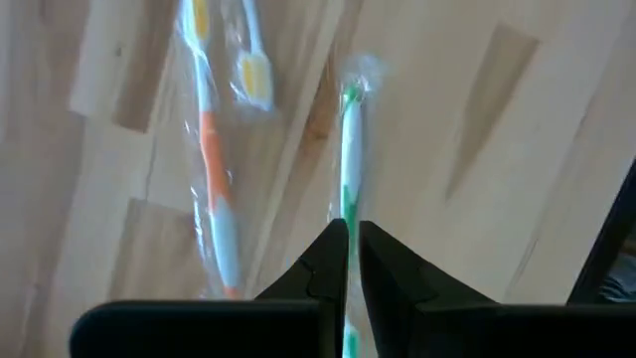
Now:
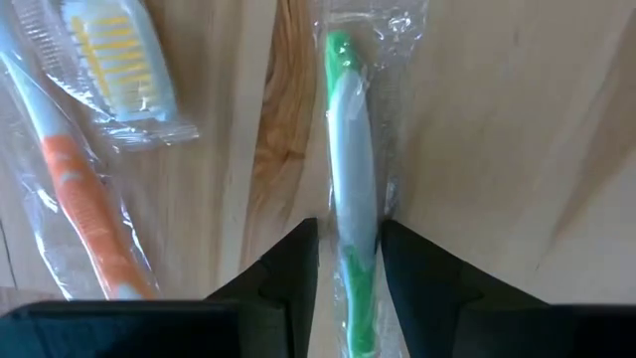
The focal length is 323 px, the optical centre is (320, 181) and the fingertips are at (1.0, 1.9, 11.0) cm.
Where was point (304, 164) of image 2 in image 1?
[326, 142]
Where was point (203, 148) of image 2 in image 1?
[277, 127]
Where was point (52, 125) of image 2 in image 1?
[208, 105]
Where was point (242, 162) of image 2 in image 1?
[295, 138]
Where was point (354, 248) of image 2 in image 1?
[347, 187]
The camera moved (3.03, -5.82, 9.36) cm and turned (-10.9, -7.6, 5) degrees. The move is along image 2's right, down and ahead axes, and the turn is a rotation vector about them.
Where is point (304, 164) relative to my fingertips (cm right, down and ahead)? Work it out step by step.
In image 1: (326, 142)
Lens distortion: small
Corrected for the turn = (326, 142) rotated by (10.9, 7.6, -5) degrees = (364, 74)
Parallax in y = 74 - 164 = -90 px
Pixels from centre = 74 - 181 = -107 px
Depth = (focal length × move down - pixels from centre × move ahead) / parallax = (323 × (-5.82) - (-107) × 9.36) / (-90) = (-1879.86 - (-1001.52)) / (-90) = -878.34 / (-90) = 9.8 cm
Right of the camera = (x - centre x) × depth / focal length = (304 - 320) × 9.8 / 323 = -0.5 cm
Down from the camera = (y - centre y) × depth / focal length = (164 - 181) × 9.8 / 323 = -0.5 cm
Offset = (right, down, depth) - fingertips = (-0.5, -0.5, 9.8) - (1.0, 1.9, 11.0) = (-1.5, -2.4, -1.2) cm
Would closing now pinch that exact spot? no
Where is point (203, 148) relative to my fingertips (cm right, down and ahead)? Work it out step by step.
In image 1: (277, 127)
Lens distortion: small
Corrected for the turn = (277, 127) rotated by (10.9, 7.6, -5) degrees = (312, 64)
Parallax in x = 312 - 203 = 109 px
Pixels from centre = 312 - 320 = -8 px
Depth = (focal length × move right - pixels from centre × move ahead) / parallax = (323 × 3.03 - (-8) × 9.36) / 109 = (978.69 - (-74.88)) / 109 = 1053.57 / 109 = 9.7 cm
Right of the camera = (x - centre x) × depth / focal length = (203 - 320) × 9.7 / 323 = -3.5 cm
Down from the camera = (y - centre y) × depth / focal length = (148 - 181) × 9.7 / 323 = -1.0 cm
Offset = (right, down, depth) - fingertips = (-3.5, -1.0, 9.7) - (1.0, 1.9, 11.0) = (-4.5, -2.9, -1.3) cm
Would closing now pinch that exact spot? no
